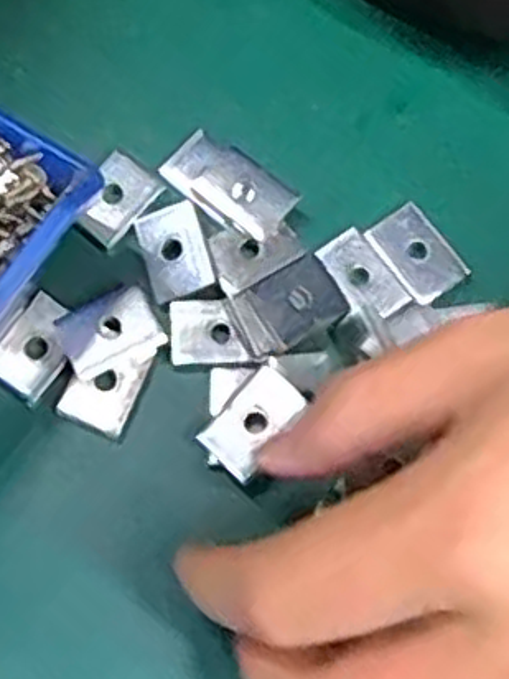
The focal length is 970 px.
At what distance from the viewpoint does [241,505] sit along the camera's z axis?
0.28 m

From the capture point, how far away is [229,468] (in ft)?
0.87

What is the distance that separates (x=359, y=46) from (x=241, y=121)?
0.05 m

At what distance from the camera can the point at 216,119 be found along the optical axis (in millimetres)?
306

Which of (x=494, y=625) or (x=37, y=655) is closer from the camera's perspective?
(x=494, y=625)

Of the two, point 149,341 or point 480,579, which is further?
point 149,341

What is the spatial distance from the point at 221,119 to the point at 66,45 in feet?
0.19

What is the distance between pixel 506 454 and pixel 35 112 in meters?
0.19

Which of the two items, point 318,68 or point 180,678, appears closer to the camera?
point 180,678

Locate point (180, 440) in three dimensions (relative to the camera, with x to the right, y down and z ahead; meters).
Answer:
(-0.021, 0.028, 0.276)

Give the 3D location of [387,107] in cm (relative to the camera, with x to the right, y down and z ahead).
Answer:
(4.3, -7.5, 31.3)

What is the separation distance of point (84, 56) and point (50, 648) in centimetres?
18.3

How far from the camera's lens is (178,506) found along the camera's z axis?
273mm

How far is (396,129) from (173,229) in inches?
3.26

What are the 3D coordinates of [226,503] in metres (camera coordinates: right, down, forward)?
(-0.008, 0.045, 0.275)

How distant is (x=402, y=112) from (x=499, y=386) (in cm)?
14.4

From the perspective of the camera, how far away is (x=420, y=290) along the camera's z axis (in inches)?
11.41

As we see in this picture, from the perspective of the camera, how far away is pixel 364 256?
0.29 meters

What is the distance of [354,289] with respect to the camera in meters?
0.29

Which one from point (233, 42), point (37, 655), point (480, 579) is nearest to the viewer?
point (480, 579)

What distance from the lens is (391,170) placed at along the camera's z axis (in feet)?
1.00

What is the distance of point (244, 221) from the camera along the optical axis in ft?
0.94

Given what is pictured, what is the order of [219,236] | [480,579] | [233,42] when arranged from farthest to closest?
[233,42] > [219,236] > [480,579]
